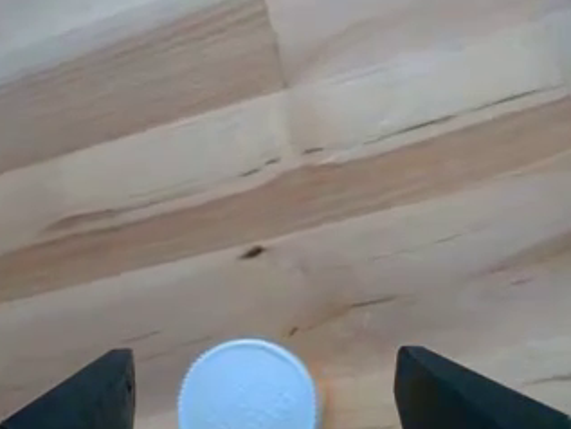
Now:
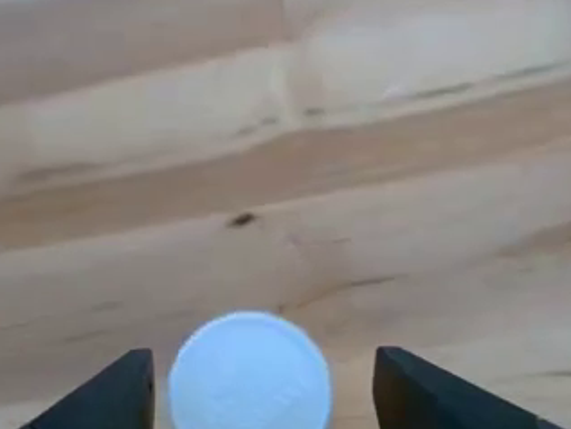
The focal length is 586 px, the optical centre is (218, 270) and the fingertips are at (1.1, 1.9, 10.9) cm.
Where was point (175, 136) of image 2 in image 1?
[188, 180]
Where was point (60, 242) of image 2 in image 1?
[90, 282]
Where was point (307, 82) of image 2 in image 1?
[305, 123]
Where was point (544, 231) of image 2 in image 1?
[534, 246]
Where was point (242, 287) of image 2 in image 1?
[254, 314]
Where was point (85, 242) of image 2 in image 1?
[112, 280]
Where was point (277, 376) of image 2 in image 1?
[269, 393]
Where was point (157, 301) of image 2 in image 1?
[179, 331]
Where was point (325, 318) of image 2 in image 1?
[333, 338]
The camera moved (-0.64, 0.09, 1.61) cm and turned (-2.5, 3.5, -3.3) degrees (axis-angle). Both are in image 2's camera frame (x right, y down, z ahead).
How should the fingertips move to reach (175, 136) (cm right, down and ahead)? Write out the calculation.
In image 1: (188, 180)
Lens distortion: small
With the camera's turn undone = (188, 180) rotated by (2.5, -3.5, 3.3) degrees = (158, 151)
Parallax in x = 158 - 175 = -17 px
Pixels from centre = 158 - 218 = -60 px
Depth = (focal length × move right - pixels from centre × move ahead) / parallax = (586 × (-0.64) - (-60) × 1.61) / (-17) = (-375.04 - (-96.6)) / (-17) = -278.44 / (-17) = 16.4 cm
Right of the camera = (x - centre x) × depth / focal length = (175 - 218) × 16.4 / 586 = -1.2 cm
Down from the camera = (y - centre y) × depth / focal length = (136 - 270) × 16.4 / 586 = -3.8 cm
Offset = (right, down, depth) - fingertips = (-1.2, -3.8, 16.4) - (1.1, 1.9, 10.9) = (-2.3, -5.7, 5.5) cm
Between the fingers? no
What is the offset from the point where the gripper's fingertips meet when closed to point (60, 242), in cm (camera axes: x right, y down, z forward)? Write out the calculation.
In image 1: (90, 282)
Lens distortion: small
With the camera's turn undone = (90, 282) rotated by (2.5, -3.5, 3.3) degrees = (52, 248)
Parallax in x = 52 - 60 = -8 px, too small to triangulate
Depth ≈ 17.2 cm
Right of the camera = (x - centre x) × depth / focal length = (60 - 218) × 17.2 / 586 = -4.6 cm
Down from the camera = (y - centre y) × depth / focal length = (242 - 270) × 17.2 / 586 = -0.8 cm
Offset = (right, down, depth) - fingertips = (-4.6, -0.8, 17.2) - (1.1, 1.9, 10.9) = (-5.7, -2.7, 6.3) cm
Between the fingers? no
